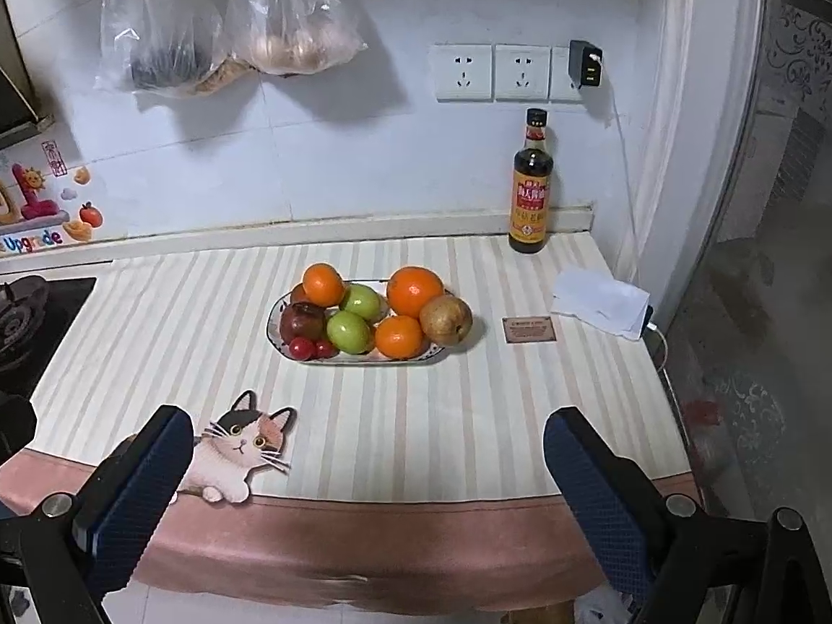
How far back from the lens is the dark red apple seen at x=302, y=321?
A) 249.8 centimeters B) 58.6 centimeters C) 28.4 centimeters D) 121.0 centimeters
B)
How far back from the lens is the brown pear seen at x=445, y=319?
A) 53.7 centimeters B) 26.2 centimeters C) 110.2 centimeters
A)
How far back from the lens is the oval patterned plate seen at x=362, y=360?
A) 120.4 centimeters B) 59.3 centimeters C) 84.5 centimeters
B)
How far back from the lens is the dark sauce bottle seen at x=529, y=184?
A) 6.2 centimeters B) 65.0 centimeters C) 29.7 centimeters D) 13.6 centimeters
B)
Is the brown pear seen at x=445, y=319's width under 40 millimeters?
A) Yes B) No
B)
